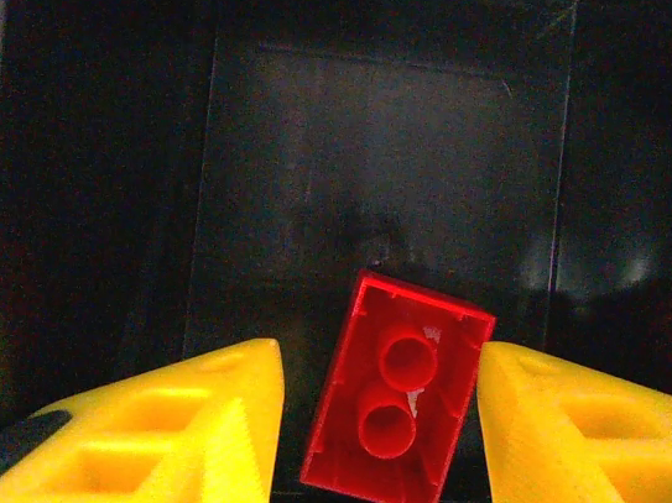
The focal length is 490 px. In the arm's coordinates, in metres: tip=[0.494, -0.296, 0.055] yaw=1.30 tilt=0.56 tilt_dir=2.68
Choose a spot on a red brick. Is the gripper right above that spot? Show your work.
Red brick: at (397, 405)
Going straight down, the gripper lands at: (374, 349)
Offset right in the picture ≈ 0.005 m
Offset up in the picture ≈ -0.013 m
Picture right, in the arm's axes = (cos(yaw), sin(yaw)) = (cos(1.30), sin(1.30)) = (0.267, 0.964)
Picture up, in the arm's axes = (-sin(yaw), cos(yaw)) = (-0.964, 0.267)
Move = offset right × picture right + offset up × picture up = 0.005 × (0.267, 0.964) + (-0.013) × (-0.964, 0.267) = (0.014, 0.001) m
Goal = tip + move = (0.494, -0.296) + (0.014, 0.001) = (0.508, -0.295) m
Distance to move = √(0.014² + 0.001²) = 0.014 m
Lined up (within 0.02 m)? 0.014 < 0.02, so yes
